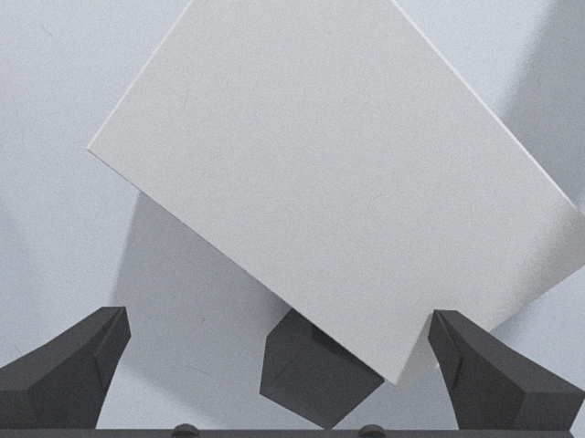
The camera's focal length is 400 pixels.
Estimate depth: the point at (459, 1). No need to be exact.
14 cm
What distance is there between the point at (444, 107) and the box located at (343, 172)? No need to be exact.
3 cm
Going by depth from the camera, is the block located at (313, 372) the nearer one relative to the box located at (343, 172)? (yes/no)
no
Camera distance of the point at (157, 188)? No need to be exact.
11 cm
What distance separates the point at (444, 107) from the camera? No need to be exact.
10 cm
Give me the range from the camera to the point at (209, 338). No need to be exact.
21 cm
